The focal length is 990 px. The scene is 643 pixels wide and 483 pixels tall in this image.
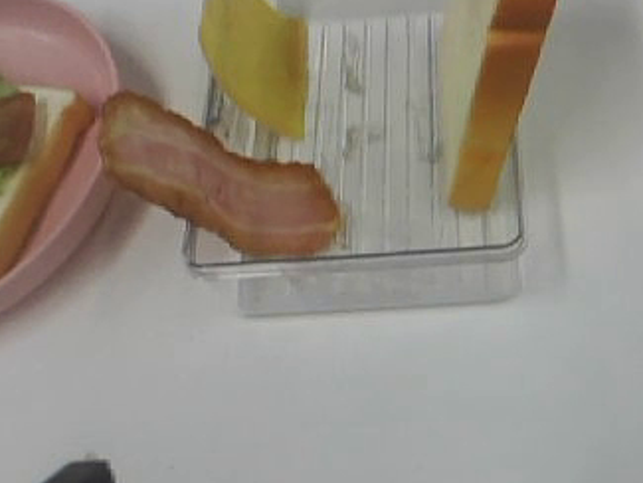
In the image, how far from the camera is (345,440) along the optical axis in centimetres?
38.0

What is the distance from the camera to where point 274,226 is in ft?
1.319

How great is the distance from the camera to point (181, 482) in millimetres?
386

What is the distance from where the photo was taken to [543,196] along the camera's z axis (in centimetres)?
42.1

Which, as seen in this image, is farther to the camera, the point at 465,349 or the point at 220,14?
the point at 220,14

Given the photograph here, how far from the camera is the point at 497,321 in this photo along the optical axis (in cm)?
39.3

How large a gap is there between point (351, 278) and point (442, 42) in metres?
0.122

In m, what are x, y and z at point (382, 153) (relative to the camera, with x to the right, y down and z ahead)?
(0.028, -0.040, 0.452)

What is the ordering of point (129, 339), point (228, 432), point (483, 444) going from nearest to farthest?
point (483, 444) → point (228, 432) → point (129, 339)

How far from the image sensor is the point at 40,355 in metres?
0.432

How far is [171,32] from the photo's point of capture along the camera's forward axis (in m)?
0.523

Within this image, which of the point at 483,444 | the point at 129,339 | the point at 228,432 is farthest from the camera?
the point at 129,339

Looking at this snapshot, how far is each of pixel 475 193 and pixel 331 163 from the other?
8.2 cm

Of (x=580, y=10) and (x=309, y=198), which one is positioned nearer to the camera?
(x=309, y=198)

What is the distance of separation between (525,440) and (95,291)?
0.652 ft

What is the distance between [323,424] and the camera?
0.386 metres

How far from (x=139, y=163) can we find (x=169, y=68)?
0.500ft

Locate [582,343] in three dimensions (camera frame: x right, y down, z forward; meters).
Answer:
(0.102, 0.040, 0.380)

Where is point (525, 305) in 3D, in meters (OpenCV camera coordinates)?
(0.082, 0.026, 0.394)

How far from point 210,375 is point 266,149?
110 millimetres

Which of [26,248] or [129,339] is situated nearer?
[129,339]

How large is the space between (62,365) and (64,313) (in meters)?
0.025

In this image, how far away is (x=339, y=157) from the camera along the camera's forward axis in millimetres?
456
